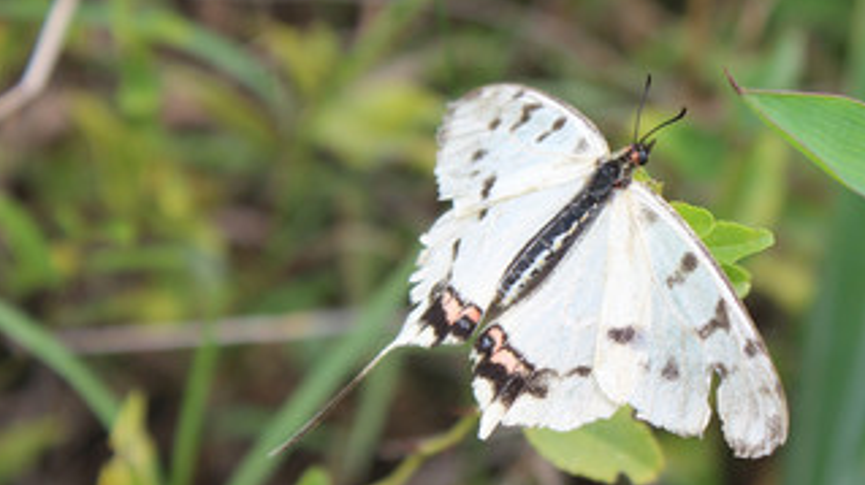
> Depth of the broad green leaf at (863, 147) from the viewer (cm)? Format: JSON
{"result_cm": 21.6}
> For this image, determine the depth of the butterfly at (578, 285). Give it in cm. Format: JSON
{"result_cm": 23.8}
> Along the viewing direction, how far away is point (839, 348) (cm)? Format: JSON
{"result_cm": 32.5}
